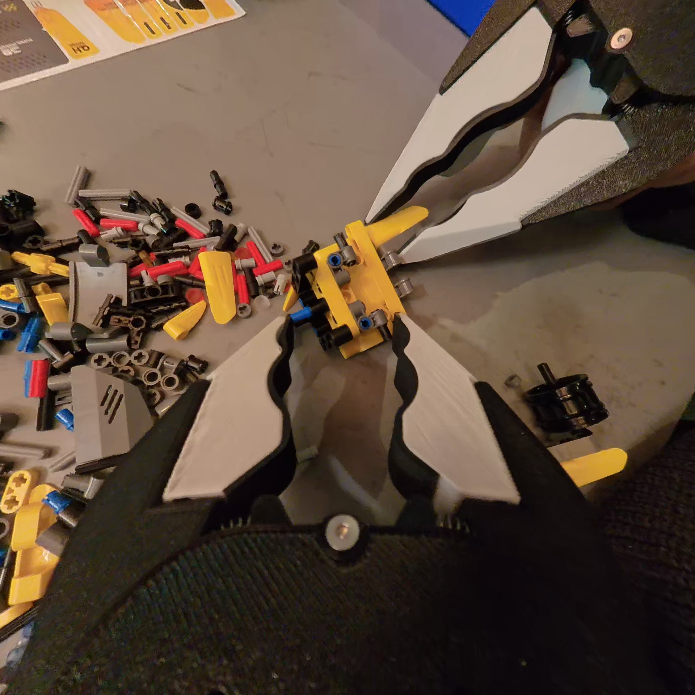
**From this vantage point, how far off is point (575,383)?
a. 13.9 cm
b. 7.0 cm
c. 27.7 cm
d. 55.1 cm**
a

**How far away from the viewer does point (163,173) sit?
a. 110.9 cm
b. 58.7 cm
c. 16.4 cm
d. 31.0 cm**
c

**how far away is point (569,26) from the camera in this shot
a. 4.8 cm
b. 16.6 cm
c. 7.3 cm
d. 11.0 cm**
d

